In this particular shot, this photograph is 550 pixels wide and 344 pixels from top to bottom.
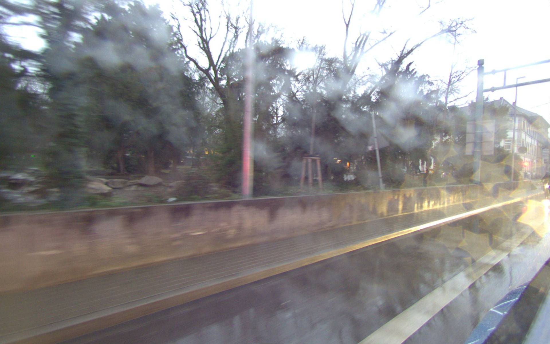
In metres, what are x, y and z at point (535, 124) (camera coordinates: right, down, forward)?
(58.59, -9.42, 63.11)

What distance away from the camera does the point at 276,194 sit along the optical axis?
9.26 metres

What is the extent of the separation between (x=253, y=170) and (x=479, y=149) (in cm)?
1419

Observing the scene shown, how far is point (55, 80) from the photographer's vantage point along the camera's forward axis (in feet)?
17.2

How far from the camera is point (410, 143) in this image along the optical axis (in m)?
21.9

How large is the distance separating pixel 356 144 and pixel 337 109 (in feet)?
6.79

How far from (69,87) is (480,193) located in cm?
1712

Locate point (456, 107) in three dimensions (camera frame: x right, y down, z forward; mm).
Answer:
(15383, -4865, 23601)

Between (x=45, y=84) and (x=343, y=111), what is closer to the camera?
(x=45, y=84)

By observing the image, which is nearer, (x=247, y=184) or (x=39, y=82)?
(x=39, y=82)

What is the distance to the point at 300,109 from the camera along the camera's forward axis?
47.2 feet

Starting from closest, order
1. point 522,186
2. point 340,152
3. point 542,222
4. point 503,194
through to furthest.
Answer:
point 542,222
point 340,152
point 503,194
point 522,186

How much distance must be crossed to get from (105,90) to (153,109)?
13.3m

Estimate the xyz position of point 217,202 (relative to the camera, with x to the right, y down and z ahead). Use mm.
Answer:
(-1175, 710, 6206)

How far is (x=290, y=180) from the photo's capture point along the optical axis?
1700 centimetres

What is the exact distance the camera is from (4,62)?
3.73 meters

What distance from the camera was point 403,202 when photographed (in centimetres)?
880

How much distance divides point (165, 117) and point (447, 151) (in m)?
21.0

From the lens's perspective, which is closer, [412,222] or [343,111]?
[412,222]

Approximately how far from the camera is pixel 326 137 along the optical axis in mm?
13245

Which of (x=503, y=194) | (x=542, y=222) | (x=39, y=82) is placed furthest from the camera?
(x=503, y=194)

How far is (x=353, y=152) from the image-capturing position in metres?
12.1

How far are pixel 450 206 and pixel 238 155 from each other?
8728mm
